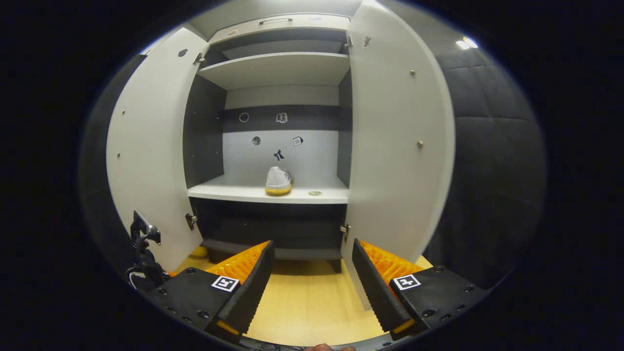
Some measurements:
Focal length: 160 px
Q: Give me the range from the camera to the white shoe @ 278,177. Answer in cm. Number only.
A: 35.4
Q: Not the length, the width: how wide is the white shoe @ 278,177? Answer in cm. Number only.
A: 5.8
